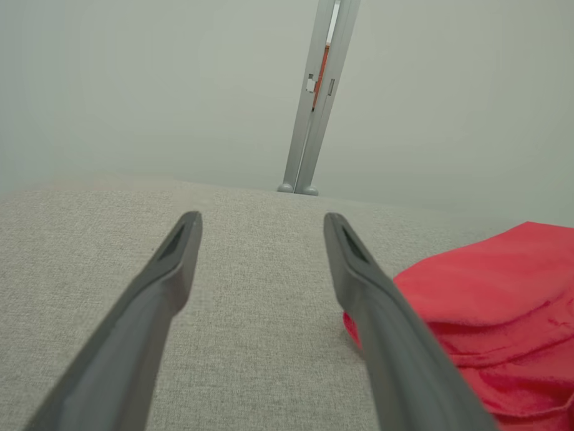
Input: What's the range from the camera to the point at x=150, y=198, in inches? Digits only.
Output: 14.4
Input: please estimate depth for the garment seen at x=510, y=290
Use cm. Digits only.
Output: 27.0
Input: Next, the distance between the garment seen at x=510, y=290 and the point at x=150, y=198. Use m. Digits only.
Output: 0.376
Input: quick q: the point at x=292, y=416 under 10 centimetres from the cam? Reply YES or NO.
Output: NO
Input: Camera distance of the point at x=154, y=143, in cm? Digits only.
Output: 67.6
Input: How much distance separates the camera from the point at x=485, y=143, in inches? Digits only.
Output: 30.5
